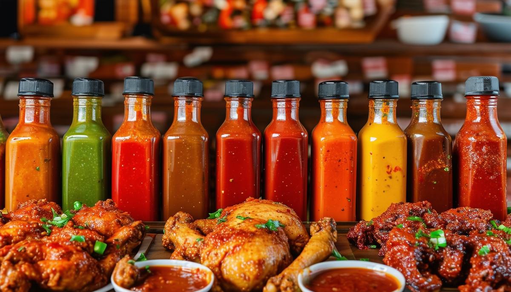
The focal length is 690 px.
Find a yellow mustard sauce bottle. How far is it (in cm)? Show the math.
Location: (381, 153)
Edge pixels: (378, 215), (385, 80)
Apparent size = sqrt((385 - 378)^2 + (215 - 80)^2) = 135 px
Actual size ≈ 16.3 cm
Depth = focal length * actual size / apparent size = 690 * 16.3 / 135 = 83.3 cm
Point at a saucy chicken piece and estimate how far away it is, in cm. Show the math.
Location: (391, 221)
Edge pixels: (348, 239), (433, 210)
Apparent size = sqrt((433 - 348)^2 + (239 - 210)^2) = 90 px
Actual size ≈ 10.0 cm
Depth = focal length * actual size / apparent size = 690 * 10.0 / 90 = 76.7 cm
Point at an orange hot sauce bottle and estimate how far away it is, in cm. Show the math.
Location: (333, 156)
Edge pixels: (333, 81), (335, 220)
Apparent size = sqrt((335 - 333)^2 + (220 - 81)^2) = 139 px
Actual size ≈ 16.8 cm
Depth = focal length * actual size / apparent size = 690 * 16.8 / 139 = 83.4 cm
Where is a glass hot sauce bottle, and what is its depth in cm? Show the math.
Location: (482, 150)
Edge pixels: (480, 76), (483, 209)
Apparent size = sqrt((483 - 480)^2 + (209 - 76)^2) = 133 px
Actual size ≈ 15.7 cm
Depth = focal length * actual size / apparent size = 690 * 15.7 / 133 = 81.5 cm
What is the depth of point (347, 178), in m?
0.835
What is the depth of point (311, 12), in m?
1.628
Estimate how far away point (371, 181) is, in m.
0.837
